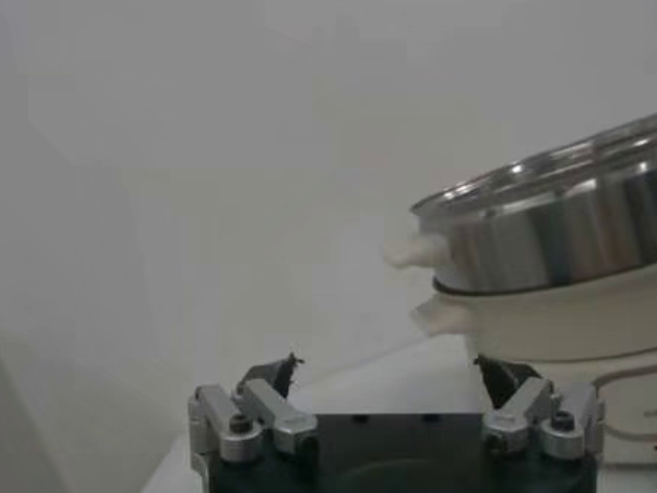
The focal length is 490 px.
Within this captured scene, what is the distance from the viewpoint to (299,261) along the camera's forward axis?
735 millimetres

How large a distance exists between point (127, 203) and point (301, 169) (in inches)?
10.05

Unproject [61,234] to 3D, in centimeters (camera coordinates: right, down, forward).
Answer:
(-38.7, -1.7, 73.2)

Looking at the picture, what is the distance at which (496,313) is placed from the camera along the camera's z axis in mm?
342

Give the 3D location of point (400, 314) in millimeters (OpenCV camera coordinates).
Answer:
(112, 105, 744)

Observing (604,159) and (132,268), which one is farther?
(132,268)

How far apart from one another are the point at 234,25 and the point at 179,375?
1.703 ft

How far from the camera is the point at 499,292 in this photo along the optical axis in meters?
0.332

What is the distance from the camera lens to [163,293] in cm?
74.4

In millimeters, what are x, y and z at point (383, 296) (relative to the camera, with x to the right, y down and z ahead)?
(86, 77, 741)

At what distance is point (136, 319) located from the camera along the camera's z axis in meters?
0.750

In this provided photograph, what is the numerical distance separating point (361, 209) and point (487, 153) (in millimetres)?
205

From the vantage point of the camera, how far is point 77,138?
2.337 feet

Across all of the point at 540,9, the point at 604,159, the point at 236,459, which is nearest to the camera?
the point at 236,459

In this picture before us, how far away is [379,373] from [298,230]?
0.239m

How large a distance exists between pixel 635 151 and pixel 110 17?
2.252 ft

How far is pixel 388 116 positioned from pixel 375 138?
0.037 m

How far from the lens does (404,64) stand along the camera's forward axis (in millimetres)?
695

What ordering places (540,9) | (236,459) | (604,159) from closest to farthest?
1. (236,459)
2. (604,159)
3. (540,9)

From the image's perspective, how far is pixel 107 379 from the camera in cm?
76.4

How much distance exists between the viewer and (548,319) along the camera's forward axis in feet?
1.027
